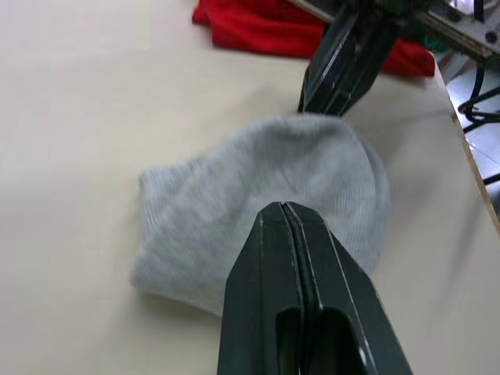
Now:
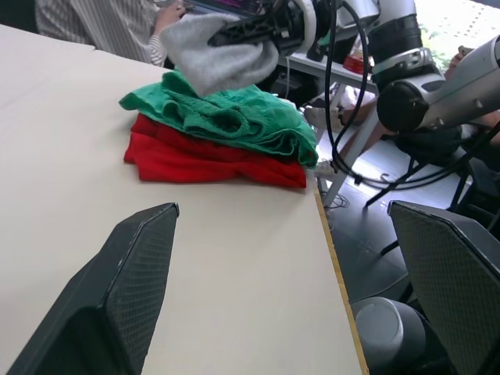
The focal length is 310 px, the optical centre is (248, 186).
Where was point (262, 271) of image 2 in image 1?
hidden
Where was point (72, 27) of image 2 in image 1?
out of view
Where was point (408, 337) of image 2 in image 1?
out of view
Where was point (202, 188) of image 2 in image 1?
[295, 62]
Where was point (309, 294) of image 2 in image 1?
[449, 212]
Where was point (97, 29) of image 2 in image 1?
out of view
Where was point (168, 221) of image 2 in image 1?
on the gripper
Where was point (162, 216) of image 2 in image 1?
on the gripper
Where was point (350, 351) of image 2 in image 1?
out of view
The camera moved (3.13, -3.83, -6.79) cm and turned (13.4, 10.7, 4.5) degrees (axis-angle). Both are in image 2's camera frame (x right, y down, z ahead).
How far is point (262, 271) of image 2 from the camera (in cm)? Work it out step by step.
Match in image 1: hidden, so can't triangulate
Estimated depth ≈ 24.9 cm
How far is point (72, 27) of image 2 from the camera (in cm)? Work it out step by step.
Match in image 1: out of view, so can't triangulate
Estimated depth ≈ 86.1 cm
